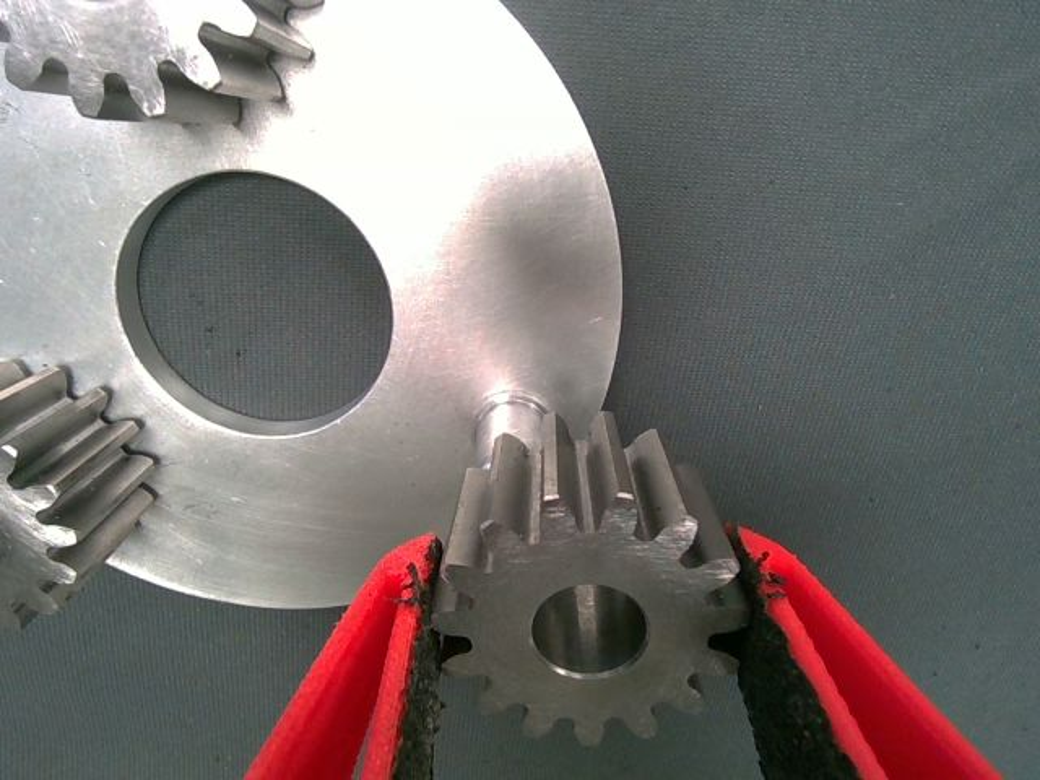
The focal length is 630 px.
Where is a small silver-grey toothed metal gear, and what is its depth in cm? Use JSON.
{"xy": [590, 567], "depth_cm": 7.8}
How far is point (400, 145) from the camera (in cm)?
10.9
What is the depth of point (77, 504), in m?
0.11
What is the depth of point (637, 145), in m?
0.12
